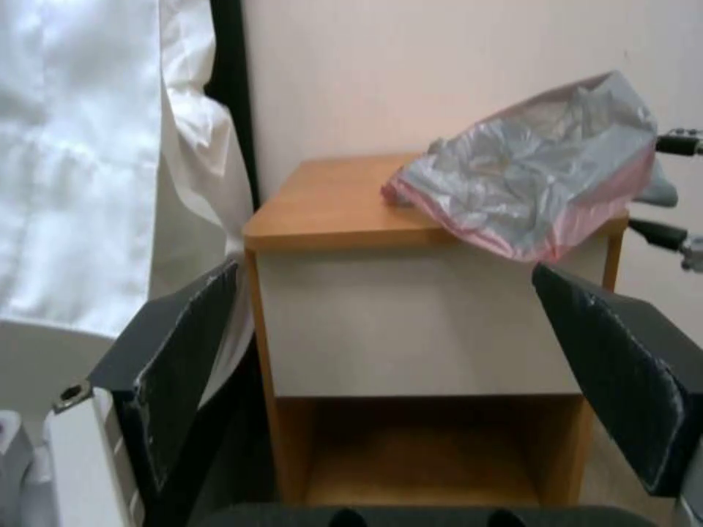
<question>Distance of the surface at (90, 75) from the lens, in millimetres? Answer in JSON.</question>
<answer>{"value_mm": 119}</answer>
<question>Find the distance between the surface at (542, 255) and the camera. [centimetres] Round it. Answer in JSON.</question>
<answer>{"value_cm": 27}</answer>
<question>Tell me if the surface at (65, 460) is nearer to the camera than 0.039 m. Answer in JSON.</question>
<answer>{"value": false}</answer>
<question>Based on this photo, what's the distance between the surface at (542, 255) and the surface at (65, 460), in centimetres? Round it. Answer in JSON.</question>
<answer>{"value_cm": 29}</answer>
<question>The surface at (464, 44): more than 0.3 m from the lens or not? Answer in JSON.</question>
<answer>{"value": true}</answer>
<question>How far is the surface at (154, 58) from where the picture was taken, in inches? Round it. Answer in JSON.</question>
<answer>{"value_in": 5}</answer>
